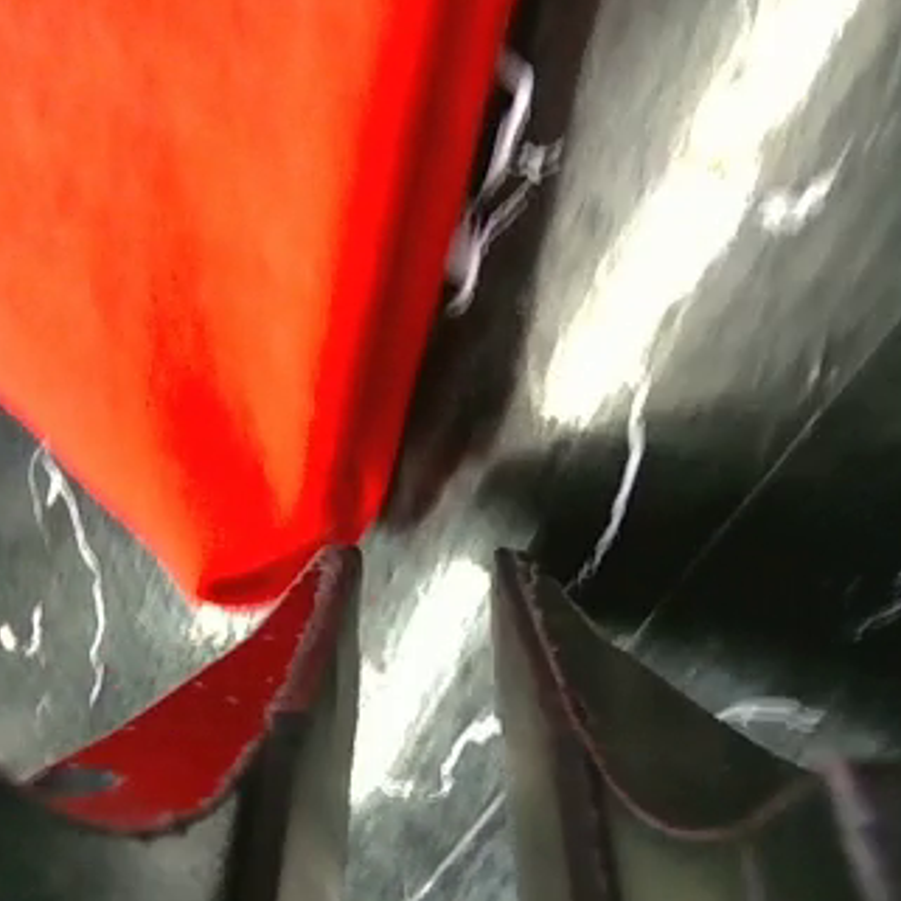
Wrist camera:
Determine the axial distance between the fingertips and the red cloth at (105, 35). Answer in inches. 2.4 inches.
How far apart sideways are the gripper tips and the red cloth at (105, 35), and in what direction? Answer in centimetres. 4.5 centimetres to the left.
